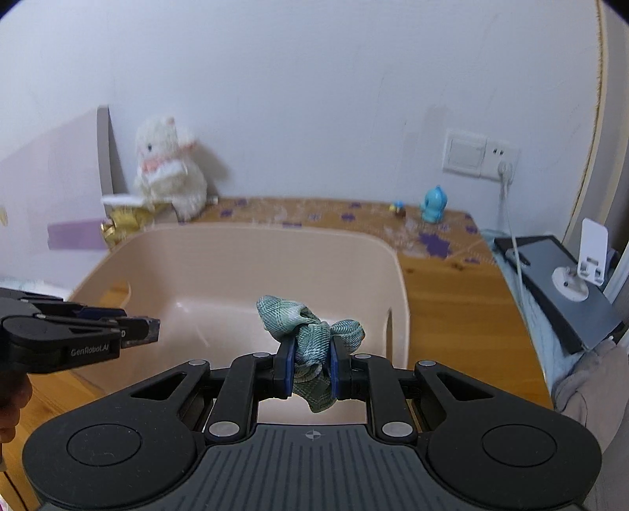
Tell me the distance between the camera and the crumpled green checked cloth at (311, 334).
Maybe 12.4 centimeters.

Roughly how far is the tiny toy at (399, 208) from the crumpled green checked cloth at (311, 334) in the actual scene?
I'd say 48.4 centimeters.

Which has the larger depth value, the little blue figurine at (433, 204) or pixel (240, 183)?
That's pixel (240, 183).

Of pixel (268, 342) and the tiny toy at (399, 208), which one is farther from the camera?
Looks like the tiny toy at (399, 208).

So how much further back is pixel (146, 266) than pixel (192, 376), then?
Roughly 24.3 centimeters.

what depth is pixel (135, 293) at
Looks like 31.0 centimeters.

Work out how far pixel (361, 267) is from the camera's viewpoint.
It's roughly 29.2 centimeters from the lens.

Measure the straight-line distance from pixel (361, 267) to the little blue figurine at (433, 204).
31.5 centimeters or so.

